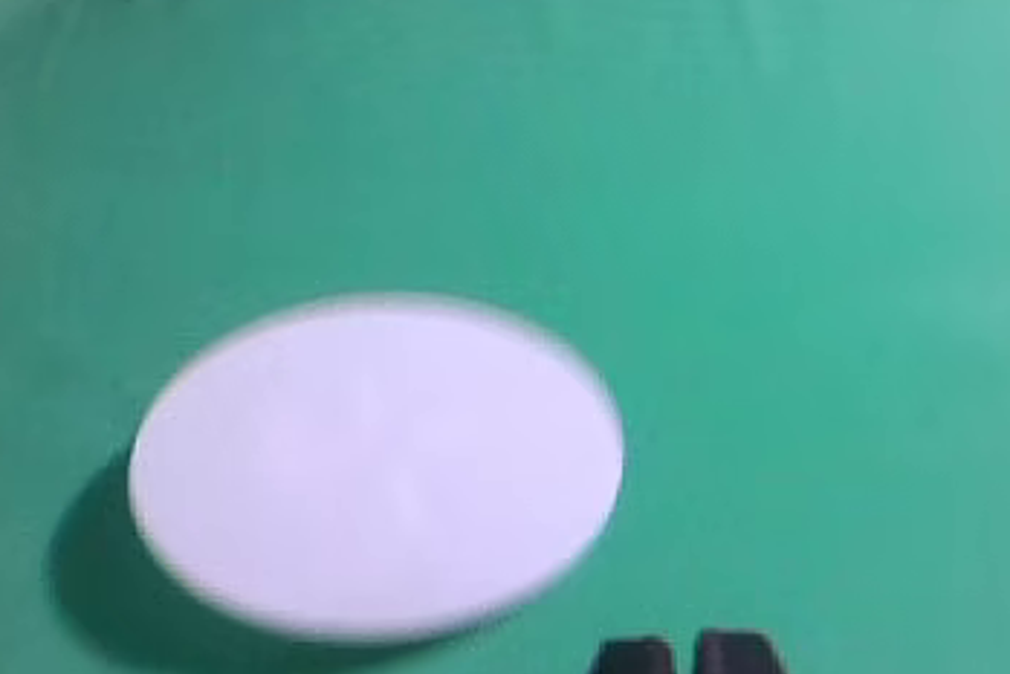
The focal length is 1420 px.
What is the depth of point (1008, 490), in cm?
33.5
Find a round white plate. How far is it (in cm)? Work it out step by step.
Position in the image: (383, 464)
Edge pixels: (131, 468), (620, 468)
Apparent size = 620 - 131 = 489 px
Actual size ≈ 11.6 cm
Depth = focal length * actual size / apparent size = 1420 * 11.6 / 489 = 33.7 cm
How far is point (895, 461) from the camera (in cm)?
34.5
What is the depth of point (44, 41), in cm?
57.8
